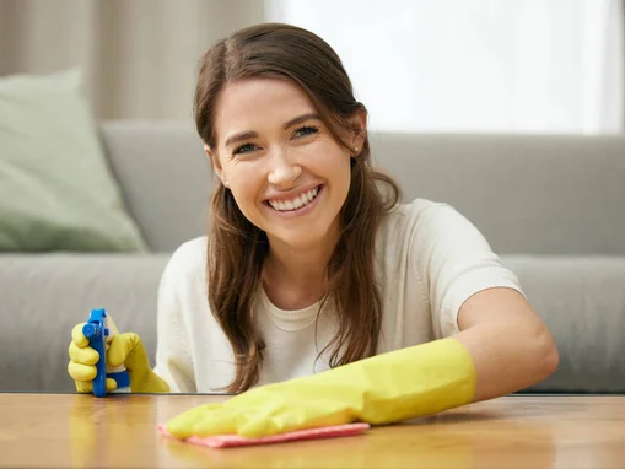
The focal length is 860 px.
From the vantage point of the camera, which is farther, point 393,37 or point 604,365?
point 393,37

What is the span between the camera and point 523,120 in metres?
3.19

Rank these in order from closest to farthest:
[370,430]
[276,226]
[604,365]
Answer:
[370,430] < [276,226] < [604,365]

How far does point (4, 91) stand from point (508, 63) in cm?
182

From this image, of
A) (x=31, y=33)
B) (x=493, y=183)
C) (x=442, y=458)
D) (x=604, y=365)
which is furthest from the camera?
(x=31, y=33)

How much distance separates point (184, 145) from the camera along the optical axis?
7.74 feet

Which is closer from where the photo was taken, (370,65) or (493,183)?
(493,183)

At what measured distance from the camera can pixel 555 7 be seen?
10.5ft

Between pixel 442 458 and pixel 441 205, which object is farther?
pixel 441 205

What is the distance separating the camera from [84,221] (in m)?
2.09

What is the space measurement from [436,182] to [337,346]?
3.34 feet

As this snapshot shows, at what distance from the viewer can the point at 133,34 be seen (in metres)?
3.18

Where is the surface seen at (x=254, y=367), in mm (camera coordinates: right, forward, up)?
(-89, 1330, -206)

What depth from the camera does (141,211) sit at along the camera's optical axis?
229cm

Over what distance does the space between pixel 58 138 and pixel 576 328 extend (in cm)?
138

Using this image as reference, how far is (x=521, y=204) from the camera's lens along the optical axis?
7.31 feet

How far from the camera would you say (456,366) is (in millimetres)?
900

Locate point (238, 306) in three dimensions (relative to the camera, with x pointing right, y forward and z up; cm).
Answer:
(-12, 136, -11)

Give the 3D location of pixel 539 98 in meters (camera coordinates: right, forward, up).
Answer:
(0.85, 3.20, 0.51)

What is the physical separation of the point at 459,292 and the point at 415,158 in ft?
3.83

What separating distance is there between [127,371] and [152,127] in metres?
1.33

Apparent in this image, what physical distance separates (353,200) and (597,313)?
1.74ft

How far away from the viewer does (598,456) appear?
2.19 ft
